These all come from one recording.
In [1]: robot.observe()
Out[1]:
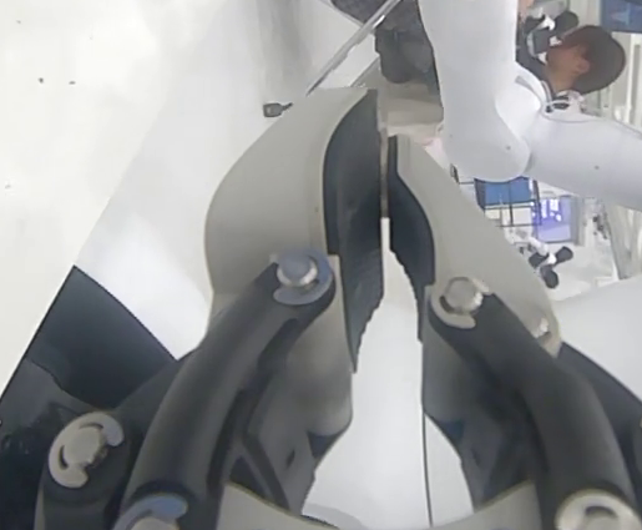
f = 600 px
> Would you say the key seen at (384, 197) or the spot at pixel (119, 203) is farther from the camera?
The spot at pixel (119, 203) is further away.
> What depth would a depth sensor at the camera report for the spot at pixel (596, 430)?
Looks like 7.2 cm.
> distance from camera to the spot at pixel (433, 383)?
The spot at pixel (433, 383) sits about 9.6 cm away.
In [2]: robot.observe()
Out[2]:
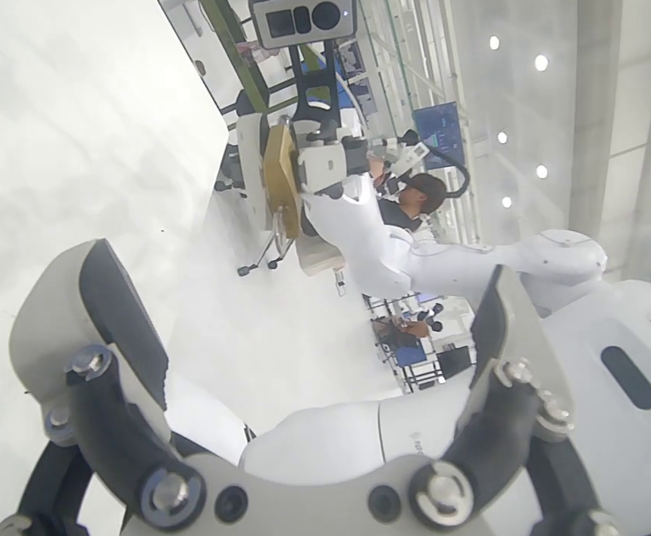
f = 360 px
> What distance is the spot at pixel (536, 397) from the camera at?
It's about 8.2 cm away.
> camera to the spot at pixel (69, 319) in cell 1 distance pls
Depth: 74.9 cm.
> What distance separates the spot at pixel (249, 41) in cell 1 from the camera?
Its depth is about 191.5 cm.
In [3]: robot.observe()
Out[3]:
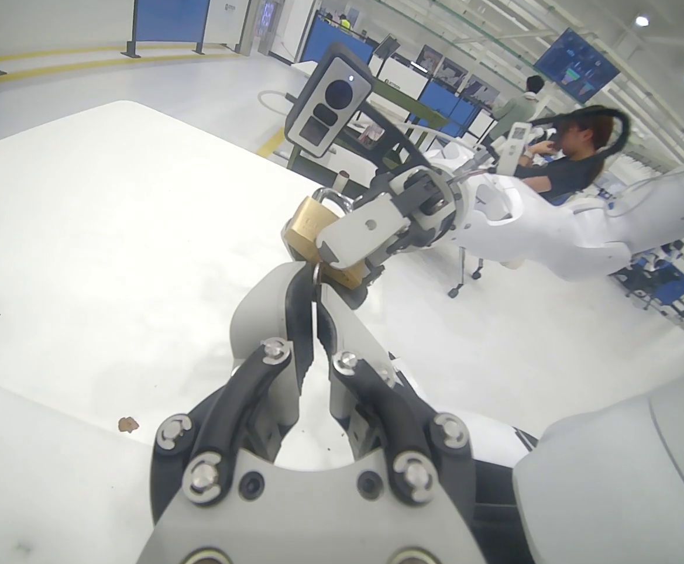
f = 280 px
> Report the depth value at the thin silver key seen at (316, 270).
About 13.9 cm.
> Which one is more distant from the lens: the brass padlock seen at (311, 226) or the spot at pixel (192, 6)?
The spot at pixel (192, 6), by depth.
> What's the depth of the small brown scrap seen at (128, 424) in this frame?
About 19.0 cm.
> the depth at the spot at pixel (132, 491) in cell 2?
Maybe 6.2 cm.
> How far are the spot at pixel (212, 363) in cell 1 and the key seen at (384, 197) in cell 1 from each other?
approx 5.0 cm
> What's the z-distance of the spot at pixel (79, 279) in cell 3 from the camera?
Around 24.6 cm.
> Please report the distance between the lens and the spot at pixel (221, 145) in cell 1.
Looks like 175.9 cm.
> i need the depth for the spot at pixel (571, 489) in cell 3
31.0 cm or so.
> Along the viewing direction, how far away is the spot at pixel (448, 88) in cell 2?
Around 504.0 cm.
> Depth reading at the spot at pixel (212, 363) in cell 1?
The camera is 8.6 cm from the spot at pixel (212, 363) in cell 1.
